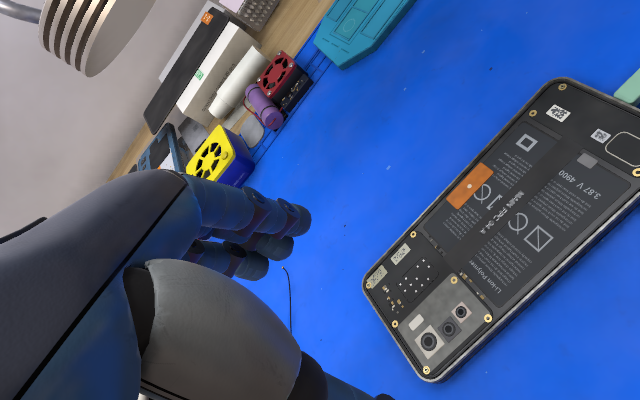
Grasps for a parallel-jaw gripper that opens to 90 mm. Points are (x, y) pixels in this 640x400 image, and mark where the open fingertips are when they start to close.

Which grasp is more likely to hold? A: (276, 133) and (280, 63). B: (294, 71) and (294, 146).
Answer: A

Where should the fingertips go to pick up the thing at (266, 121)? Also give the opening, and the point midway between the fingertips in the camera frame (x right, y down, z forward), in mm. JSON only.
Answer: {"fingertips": [[256, 122], [309, 57]], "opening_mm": 80, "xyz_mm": [-36, -104, 412]}

